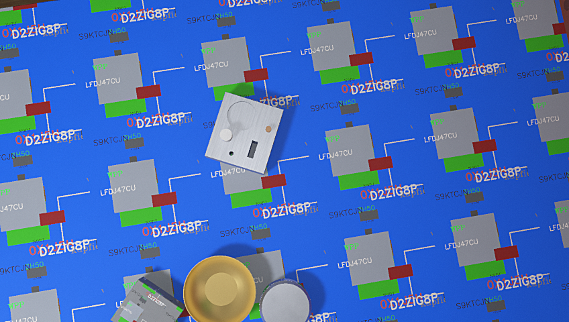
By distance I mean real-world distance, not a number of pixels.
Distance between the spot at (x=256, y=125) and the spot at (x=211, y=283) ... 27 centimetres
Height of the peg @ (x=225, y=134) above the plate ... 2 centimetres
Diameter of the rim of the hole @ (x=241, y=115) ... 5 centimetres
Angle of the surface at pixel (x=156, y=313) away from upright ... 90°
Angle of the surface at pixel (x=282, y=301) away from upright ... 90°
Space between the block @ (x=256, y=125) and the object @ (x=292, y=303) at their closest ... 18 centimetres
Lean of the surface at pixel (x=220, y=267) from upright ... 58°
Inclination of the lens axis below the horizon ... 84°
